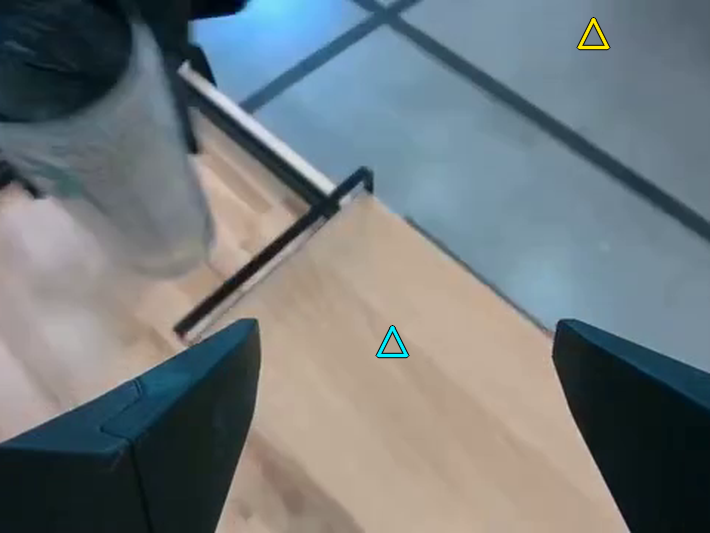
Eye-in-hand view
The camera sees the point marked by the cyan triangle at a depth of 1.2 feet.
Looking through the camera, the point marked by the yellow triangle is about 6.3 feet away.
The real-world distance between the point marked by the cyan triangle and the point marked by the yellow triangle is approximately 6.8 feet.
